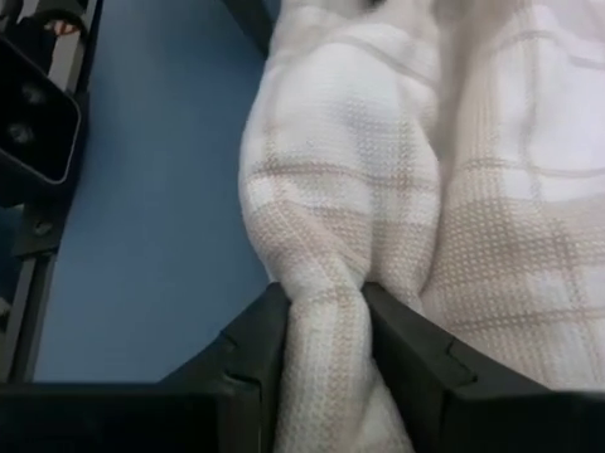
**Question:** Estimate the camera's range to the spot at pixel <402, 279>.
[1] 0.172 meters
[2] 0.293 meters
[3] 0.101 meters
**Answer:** [3]

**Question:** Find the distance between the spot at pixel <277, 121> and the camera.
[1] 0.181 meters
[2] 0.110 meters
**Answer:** [2]

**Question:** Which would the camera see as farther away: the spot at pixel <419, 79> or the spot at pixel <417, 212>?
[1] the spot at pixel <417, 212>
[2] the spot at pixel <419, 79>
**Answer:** [2]

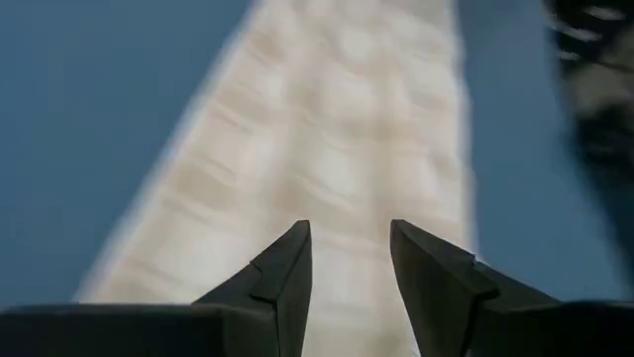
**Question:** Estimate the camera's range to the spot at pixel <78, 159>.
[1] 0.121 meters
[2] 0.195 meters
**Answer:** [2]

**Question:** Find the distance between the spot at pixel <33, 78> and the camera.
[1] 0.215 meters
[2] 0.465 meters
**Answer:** [1]

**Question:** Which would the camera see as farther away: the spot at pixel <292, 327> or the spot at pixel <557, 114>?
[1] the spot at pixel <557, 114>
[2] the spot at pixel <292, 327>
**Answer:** [1]

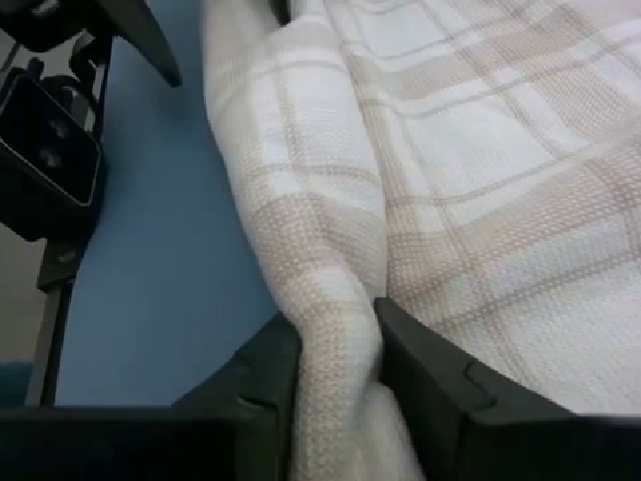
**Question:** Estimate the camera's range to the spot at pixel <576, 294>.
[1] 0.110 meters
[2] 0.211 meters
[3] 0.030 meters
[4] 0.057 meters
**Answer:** [1]

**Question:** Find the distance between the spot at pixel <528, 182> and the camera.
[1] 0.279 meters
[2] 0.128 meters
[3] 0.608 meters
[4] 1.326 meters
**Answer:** [2]

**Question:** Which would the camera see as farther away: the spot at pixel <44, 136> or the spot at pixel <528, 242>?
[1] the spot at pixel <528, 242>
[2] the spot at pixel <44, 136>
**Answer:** [2]

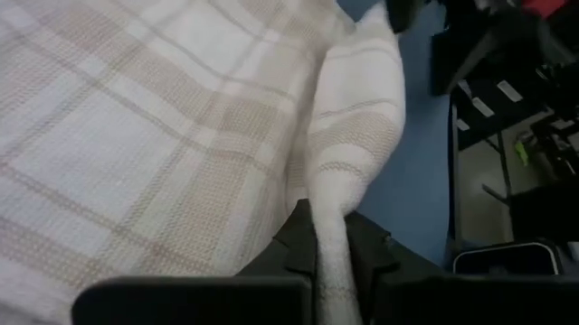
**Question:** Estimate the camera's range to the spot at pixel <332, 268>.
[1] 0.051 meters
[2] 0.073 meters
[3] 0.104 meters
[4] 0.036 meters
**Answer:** [2]

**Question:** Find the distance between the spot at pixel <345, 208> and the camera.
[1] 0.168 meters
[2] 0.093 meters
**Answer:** [2]

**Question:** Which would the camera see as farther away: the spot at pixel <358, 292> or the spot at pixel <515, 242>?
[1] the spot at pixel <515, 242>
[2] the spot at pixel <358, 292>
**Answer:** [1]

